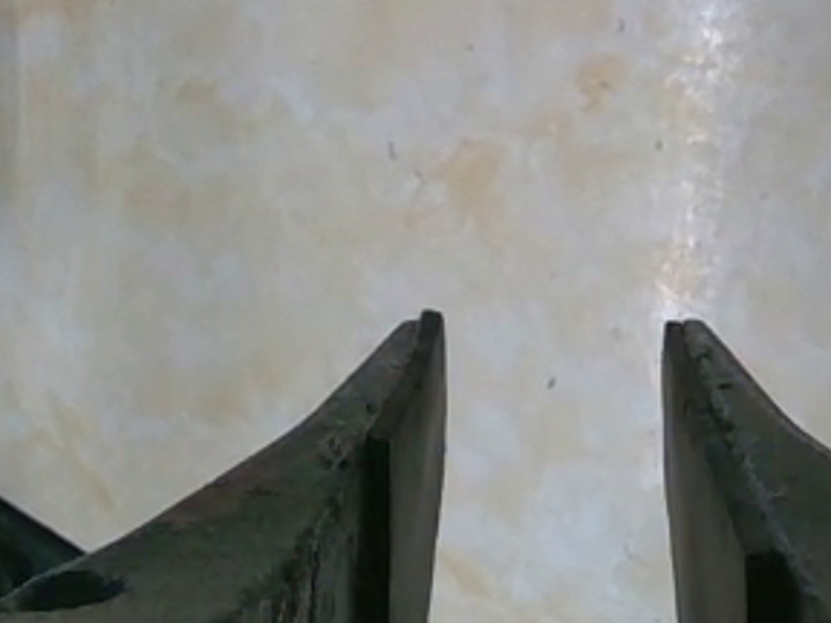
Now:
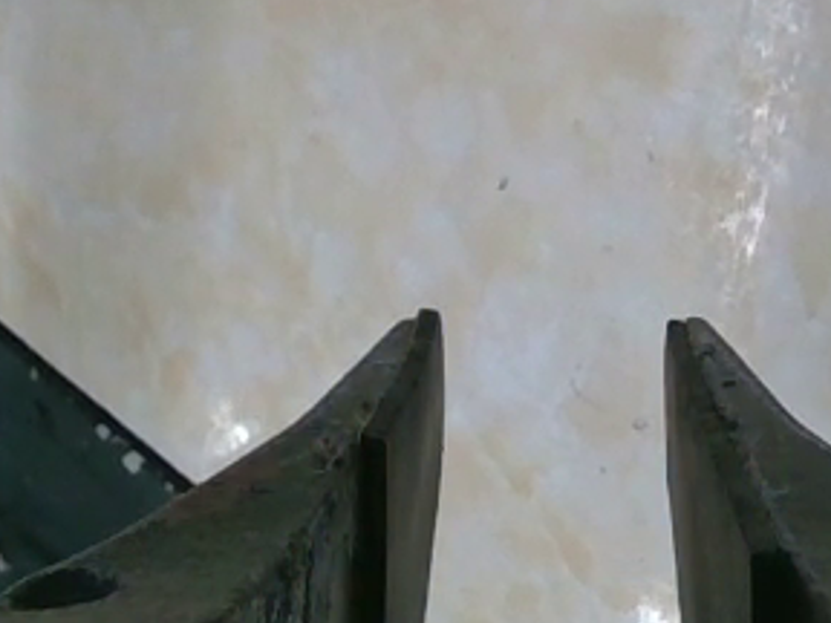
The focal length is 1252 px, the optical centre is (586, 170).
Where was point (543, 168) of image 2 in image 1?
[587, 368]
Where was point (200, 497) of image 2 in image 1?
on the gripper
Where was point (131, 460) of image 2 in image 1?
out of view
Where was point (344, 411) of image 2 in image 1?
on the gripper
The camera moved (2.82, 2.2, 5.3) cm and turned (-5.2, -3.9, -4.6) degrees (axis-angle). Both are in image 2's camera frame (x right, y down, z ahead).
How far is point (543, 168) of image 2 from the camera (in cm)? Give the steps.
Match in image 1: (587, 368)
Lens distortion: small
Without the rotation = (587, 368) rotated by (5.2, 3.9, 4.6) degrees = (661, 256)
Parallax in x = 661 - 543 = 118 px
Pixels from centre = 661 - 586 = 75 px
Depth = (focal length · move right - pixels from centre · move ahead) / parallax = (1252 · 2.82 - 75 · 5.3) / 118 = (3530.64 - 397.5) / 118 = 3133.14 / 118 = 26.6 cm
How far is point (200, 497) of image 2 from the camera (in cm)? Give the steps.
Match in image 1: it moves with the camera, so can't triangulate
Depth ≈ 9.2 cm
